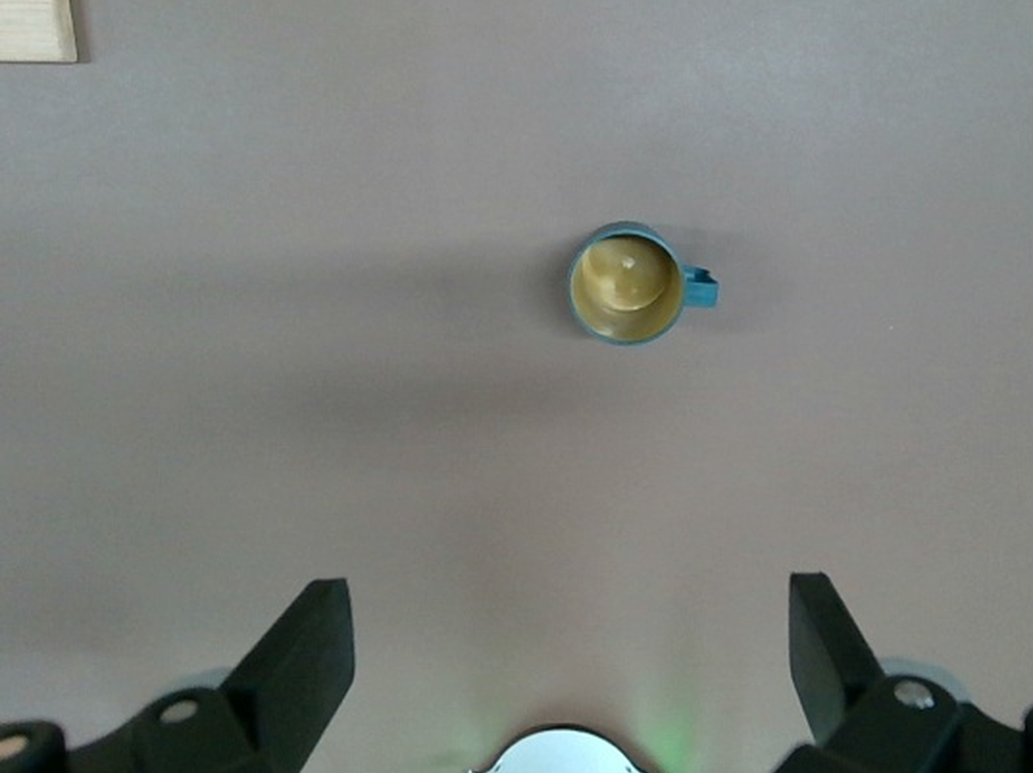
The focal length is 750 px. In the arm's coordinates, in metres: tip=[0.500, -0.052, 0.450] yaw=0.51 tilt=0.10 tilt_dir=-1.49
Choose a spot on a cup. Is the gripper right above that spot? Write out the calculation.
Cup: at (629, 285)
Going straight down, the gripper lands at: (624, 279)
Gap right in the picture ≈ 0.005 m
Gap up in the picture ≈ -0.005 m
Picture right, in the arm's axes = (cos(yaw), sin(yaw)) = (cos(0.51), sin(0.51)) = (0.873, 0.488)
Picture up, in the arm's axes = (-sin(yaw), cos(yaw)) = (-0.488, 0.873)
Move = gap right · picture right + gap up · picture up = 0.005 · (0.873, 0.488) + (-0.005) · (-0.488, 0.873) = (0.007, -0.002) m
Target = tip + move = (0.500, -0.052) + (0.007, -0.002) = (0.507, -0.054) m
Length of the move = √(0.007² + (-0.002)²) = 0.007 m
Lined up (within 0.02 m)? 0.007 < 0.02, so yes
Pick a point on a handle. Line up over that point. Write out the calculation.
Handle: at (699, 285)
Going straight down, the gripper lands at: (624, 279)
Gap right in the picture ≈ 0.058 m
Gap up in the picture ≈ 0.000 m
Picture right, in the arm's axes = (cos(yaw), sin(yaw)) = (cos(0.51), sin(0.51)) = (0.873, 0.488)
Picture up, in the arm's axes = (-sin(yaw), cos(yaw)) = (-0.488, 0.873)
Move = gap right · picture right + gap up · picture up = 0.058 · (0.873, 0.488) + 0.000 · (-0.488, 0.873) = (0.051, 0.028) m
Target = tip + move = (0.500, -0.052) + (0.051, 0.028) = (0.551, -0.024) m
Length of the move = √(0.051² + 0.028²) = 0.058 m
Lined up to begin with (within 0.02 m)? 0.058 ≥ 0.02, so no
